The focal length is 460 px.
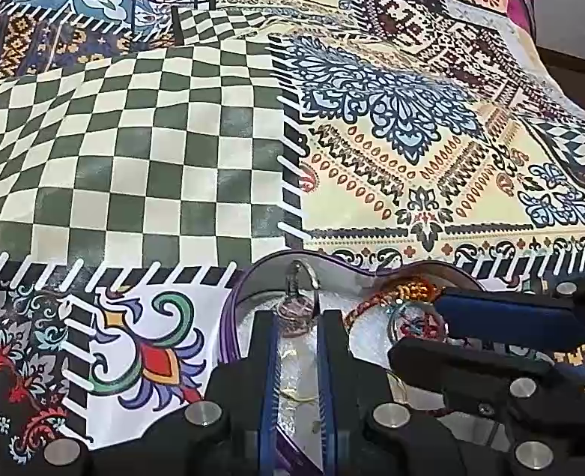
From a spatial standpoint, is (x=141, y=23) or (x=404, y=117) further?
(x=141, y=23)

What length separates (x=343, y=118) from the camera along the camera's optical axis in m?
0.209

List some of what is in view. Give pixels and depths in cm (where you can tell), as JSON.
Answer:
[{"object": "tray", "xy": [239, 300], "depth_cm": 14.0}, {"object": "cords", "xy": [403, 291]}, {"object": "silver ring", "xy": [302, 300]}, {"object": "patchwork bedspread", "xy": [168, 161], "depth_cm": 17.9}]

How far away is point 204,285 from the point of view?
16.9cm

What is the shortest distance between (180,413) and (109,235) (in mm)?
103

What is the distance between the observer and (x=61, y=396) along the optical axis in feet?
0.431

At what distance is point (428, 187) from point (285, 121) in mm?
71

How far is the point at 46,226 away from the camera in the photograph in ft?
0.505

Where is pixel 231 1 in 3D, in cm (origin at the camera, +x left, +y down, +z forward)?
(6.3, -23.7, 41.8)

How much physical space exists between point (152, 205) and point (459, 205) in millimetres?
134

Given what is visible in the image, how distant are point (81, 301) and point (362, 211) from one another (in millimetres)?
119

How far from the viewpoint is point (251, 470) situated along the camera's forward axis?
0.240 feet

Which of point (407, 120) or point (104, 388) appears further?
point (407, 120)

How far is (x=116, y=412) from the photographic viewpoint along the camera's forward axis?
0.430 feet

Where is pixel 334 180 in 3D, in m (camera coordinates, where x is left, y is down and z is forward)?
(-0.018, -0.025, 0.200)

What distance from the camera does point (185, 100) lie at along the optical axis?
19.2cm

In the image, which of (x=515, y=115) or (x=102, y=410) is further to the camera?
(x=515, y=115)

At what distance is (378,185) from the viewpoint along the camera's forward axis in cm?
19.9
